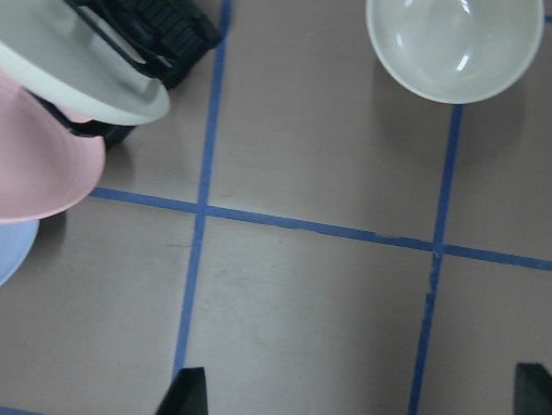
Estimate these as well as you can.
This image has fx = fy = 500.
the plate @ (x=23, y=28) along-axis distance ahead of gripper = 22 centimeters
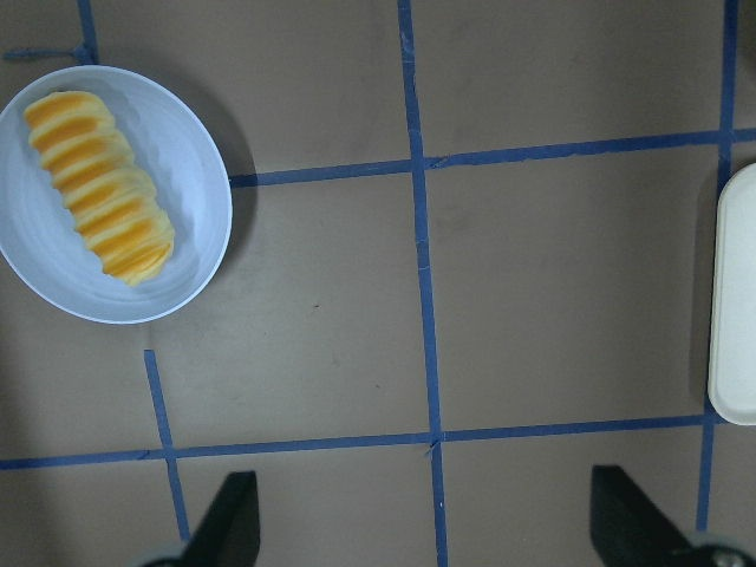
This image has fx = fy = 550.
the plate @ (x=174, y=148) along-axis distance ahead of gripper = 30 centimeters
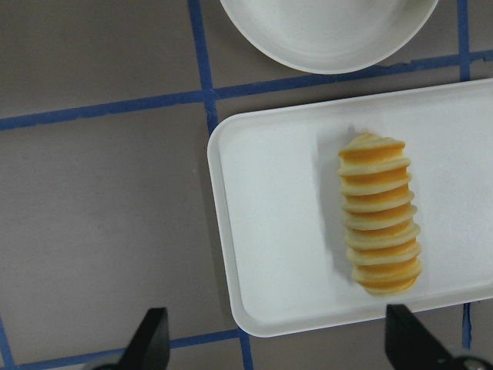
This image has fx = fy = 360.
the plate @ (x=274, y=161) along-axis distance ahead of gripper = 18 centimeters
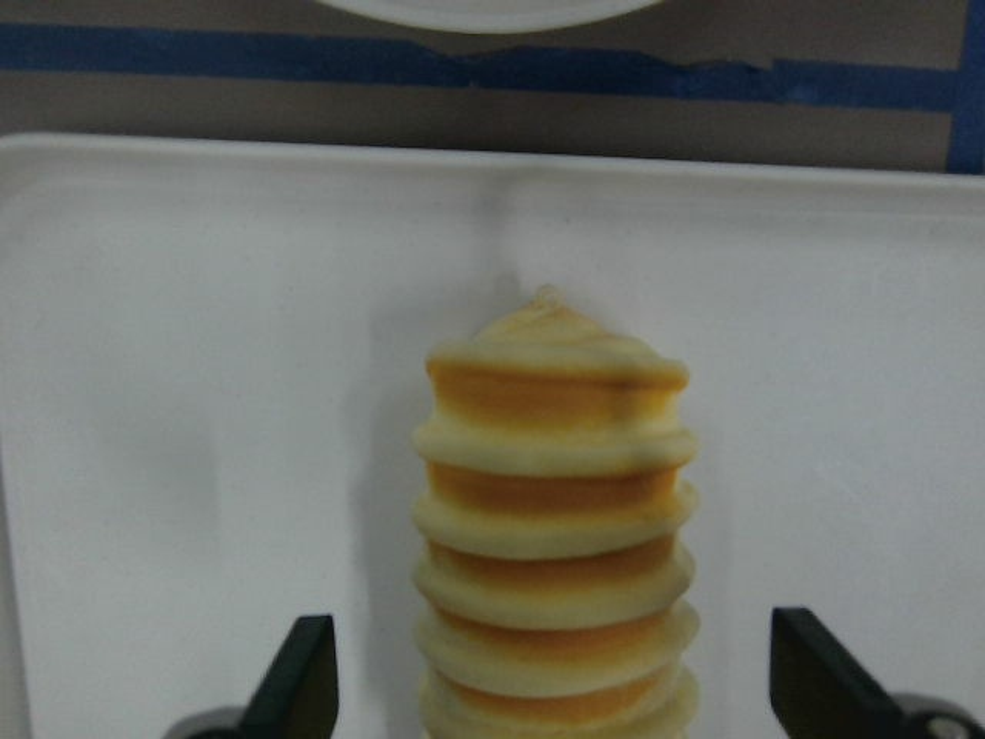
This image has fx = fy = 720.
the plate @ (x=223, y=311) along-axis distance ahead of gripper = 2 centimeters
